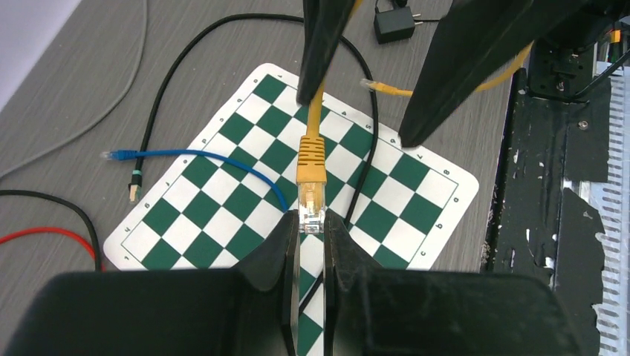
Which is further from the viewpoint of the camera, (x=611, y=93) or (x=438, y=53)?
(x=611, y=93)

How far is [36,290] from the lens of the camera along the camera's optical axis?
0.385 metres

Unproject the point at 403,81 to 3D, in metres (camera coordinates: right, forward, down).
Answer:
(0.120, 0.436, -0.132)

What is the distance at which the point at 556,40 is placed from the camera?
0.411 meters

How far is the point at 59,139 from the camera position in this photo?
45.8 cm

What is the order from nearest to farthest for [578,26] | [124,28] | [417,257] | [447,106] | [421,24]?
1. [447,106]
2. [417,257]
3. [578,26]
4. [421,24]
5. [124,28]

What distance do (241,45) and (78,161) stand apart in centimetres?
28.5

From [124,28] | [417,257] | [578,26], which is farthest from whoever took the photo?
[124,28]

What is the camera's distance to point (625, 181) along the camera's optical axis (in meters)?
0.359

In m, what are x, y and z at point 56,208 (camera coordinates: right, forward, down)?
(-0.342, 0.421, 0.039)

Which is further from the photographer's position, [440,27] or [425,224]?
[425,224]

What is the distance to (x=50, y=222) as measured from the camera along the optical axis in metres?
0.415

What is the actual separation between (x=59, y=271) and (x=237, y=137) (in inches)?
10.77

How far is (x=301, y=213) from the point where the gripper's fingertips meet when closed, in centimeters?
1.3

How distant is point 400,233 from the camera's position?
0.366 metres

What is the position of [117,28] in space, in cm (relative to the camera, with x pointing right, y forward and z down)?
(-32.6, 52.3, -24.8)

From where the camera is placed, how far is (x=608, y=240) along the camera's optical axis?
0.339 m

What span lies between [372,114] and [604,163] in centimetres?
27.3

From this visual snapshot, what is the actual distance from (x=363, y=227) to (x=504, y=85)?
268 mm

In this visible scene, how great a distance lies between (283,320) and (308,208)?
6.9cm

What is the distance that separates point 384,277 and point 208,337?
19 millimetres

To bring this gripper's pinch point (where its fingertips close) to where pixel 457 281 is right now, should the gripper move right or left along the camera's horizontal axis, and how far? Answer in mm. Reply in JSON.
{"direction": "right", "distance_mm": 18}

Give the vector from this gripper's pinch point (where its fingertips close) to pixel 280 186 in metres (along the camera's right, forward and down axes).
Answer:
(-0.040, 0.250, -0.009)

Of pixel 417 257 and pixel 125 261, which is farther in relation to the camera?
pixel 125 261

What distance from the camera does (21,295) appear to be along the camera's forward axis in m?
0.384

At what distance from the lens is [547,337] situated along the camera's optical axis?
3.0 centimetres

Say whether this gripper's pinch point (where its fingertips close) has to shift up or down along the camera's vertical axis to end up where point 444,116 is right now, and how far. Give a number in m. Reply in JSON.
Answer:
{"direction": "up", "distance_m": 0.043}
